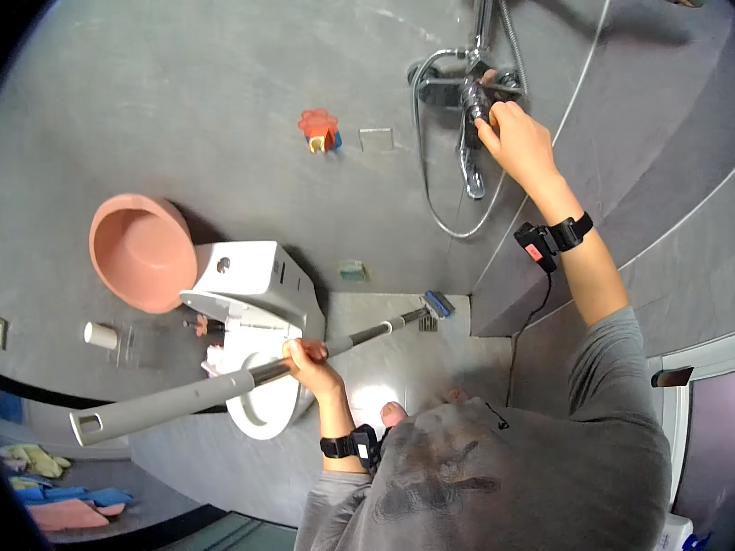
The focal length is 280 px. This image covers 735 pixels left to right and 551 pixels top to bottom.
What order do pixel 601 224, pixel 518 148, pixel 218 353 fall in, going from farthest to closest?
1. pixel 218 353
2. pixel 601 224
3. pixel 518 148

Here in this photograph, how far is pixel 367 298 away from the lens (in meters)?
1.42

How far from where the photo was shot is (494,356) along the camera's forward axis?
45.59 inches

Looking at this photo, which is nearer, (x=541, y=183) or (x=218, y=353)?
(x=541, y=183)

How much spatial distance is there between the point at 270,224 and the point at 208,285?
281 mm

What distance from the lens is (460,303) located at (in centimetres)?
134.2

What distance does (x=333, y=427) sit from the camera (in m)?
0.37

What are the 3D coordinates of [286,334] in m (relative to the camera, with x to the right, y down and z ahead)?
(-0.310, 0.224, 1.033)

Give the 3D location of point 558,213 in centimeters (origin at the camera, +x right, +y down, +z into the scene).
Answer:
(21.7, -7.2, 26.5)

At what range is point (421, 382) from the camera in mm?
1193

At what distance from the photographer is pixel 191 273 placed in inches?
29.33

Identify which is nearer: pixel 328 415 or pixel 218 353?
pixel 328 415

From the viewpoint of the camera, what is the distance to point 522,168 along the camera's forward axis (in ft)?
0.90

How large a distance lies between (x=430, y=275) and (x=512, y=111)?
0.95m

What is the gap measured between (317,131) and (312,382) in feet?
1.49

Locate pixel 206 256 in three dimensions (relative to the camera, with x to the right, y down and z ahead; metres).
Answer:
(-0.665, -0.078, 1.026)

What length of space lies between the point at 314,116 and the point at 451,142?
10.83 inches

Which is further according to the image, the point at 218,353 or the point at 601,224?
the point at 218,353

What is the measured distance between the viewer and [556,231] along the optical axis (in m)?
0.28

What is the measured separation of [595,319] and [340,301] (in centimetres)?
125.8

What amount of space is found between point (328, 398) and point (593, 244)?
40.1cm

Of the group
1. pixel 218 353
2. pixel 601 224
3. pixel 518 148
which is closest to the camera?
pixel 518 148

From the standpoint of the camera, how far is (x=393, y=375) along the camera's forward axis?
1.23 metres
